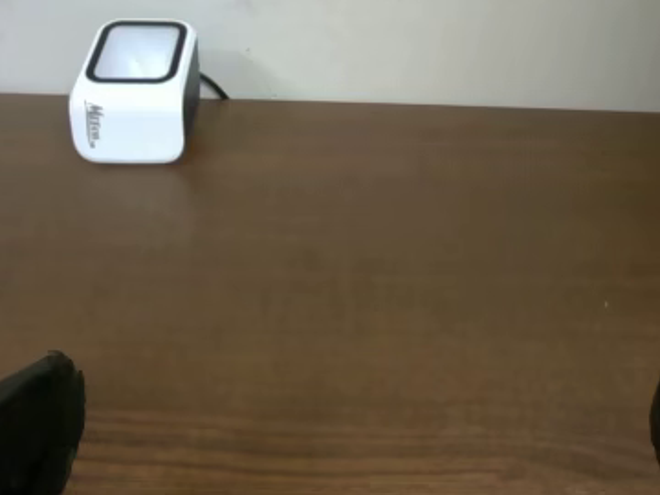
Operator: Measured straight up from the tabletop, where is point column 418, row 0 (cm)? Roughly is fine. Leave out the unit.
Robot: 11
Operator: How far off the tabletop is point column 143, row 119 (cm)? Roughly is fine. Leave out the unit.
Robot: 4
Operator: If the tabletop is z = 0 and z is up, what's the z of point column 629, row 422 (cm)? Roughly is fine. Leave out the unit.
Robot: 0
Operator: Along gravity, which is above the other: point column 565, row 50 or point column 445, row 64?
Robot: point column 565, row 50
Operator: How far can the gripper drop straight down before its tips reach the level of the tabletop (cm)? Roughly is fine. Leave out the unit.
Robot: 17
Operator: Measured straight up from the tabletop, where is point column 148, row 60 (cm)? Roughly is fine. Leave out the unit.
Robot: 7
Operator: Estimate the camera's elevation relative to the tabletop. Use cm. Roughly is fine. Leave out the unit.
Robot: 25
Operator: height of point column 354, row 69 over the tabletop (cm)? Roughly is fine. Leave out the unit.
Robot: 4
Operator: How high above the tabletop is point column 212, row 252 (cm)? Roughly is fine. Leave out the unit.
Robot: 0
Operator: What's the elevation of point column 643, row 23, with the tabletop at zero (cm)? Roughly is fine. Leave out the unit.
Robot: 10
